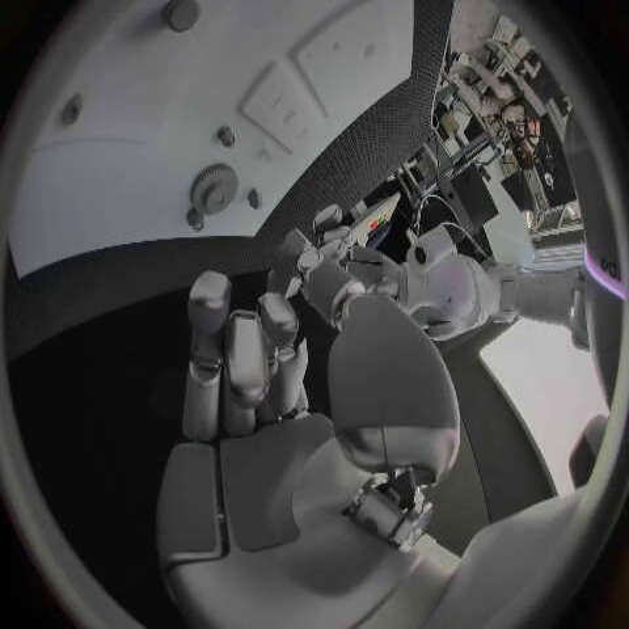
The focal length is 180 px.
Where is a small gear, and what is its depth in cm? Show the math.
Pixel: (215, 186)
Edge pixels: (214, 165), (214, 212)
Size in the image = 212 − 165 = 47 px
Real size ≈ 4.6 cm
Distance = focal length × real size ÷ size in the image = 180 × 4.6 ÷ 47 = 17.6 cm
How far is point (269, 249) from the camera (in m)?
0.47
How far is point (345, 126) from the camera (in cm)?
21.8
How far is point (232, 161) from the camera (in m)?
0.17
